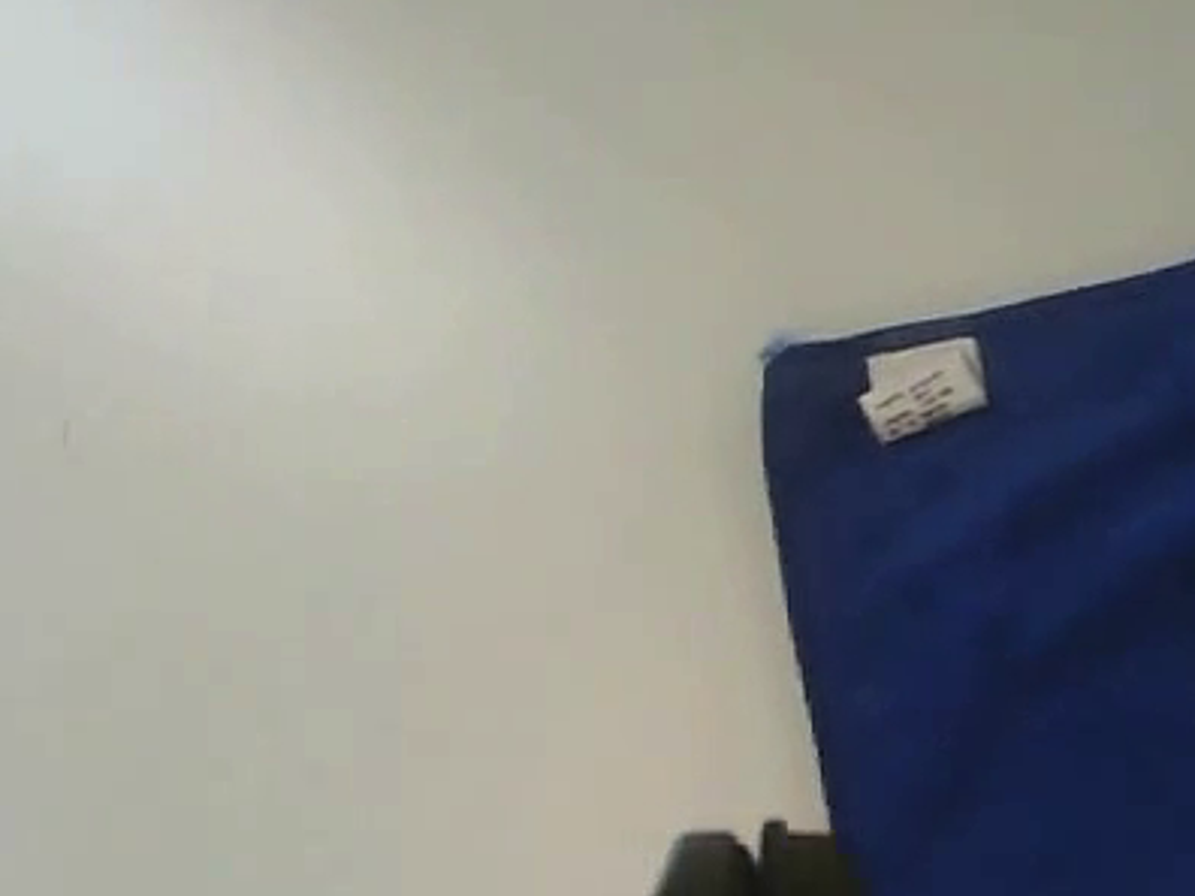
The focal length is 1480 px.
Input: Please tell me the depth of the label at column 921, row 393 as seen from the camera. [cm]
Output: It's 33.5 cm away.
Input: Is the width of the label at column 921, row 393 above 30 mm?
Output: No
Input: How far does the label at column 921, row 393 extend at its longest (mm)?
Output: About 29 mm, I think.
